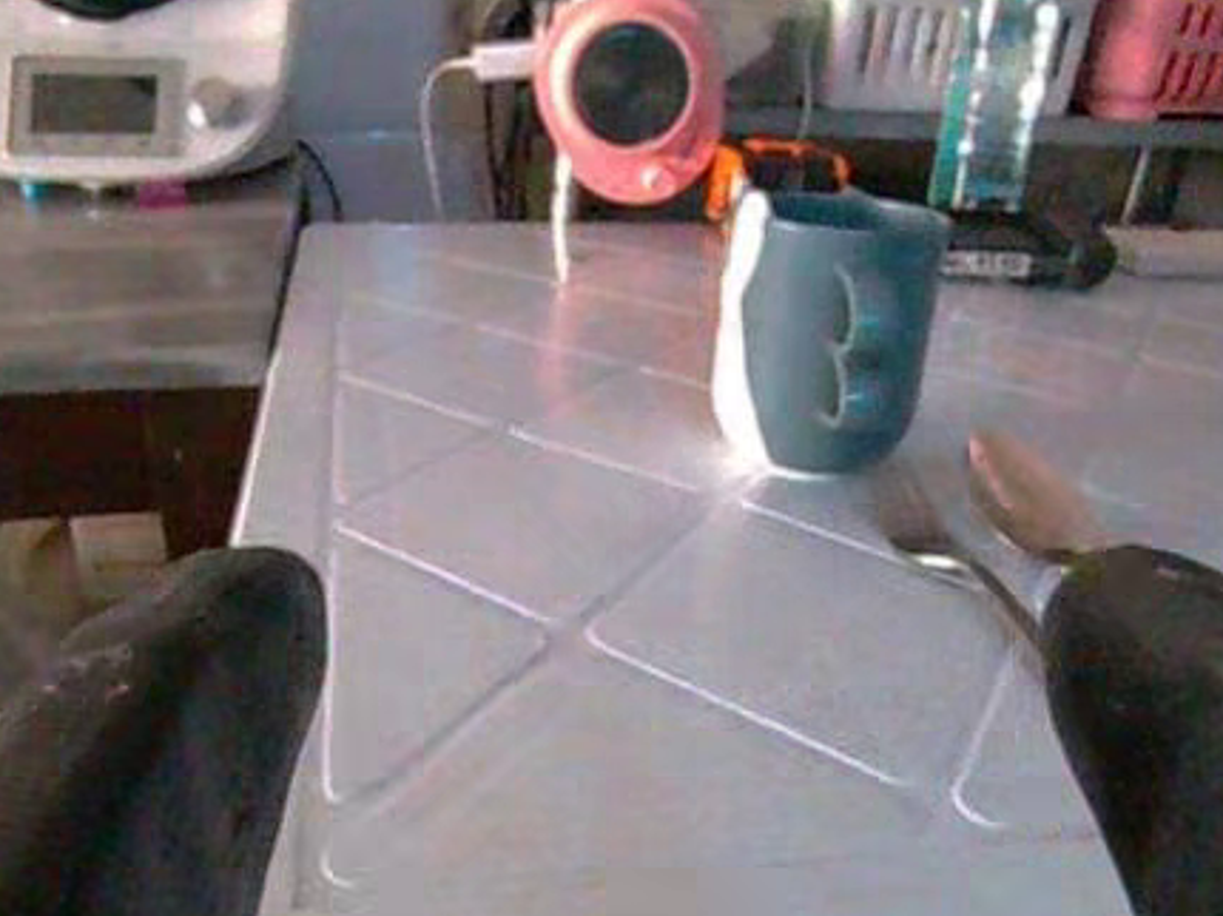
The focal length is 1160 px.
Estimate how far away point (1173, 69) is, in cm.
88.2
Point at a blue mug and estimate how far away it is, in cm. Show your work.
Location: (829, 277)
Edges: (719, 312), (926, 351)
Apparent span = sqrt((926 - 719)^2 + (351 - 312)^2) = 211 px
Actual span: about 7.2 cm
Distance from the camera = focal length * actual span / apparent span = 1160 * 7.2 / 211 = 39.6 cm
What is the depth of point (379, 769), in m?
0.256
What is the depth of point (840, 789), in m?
0.257
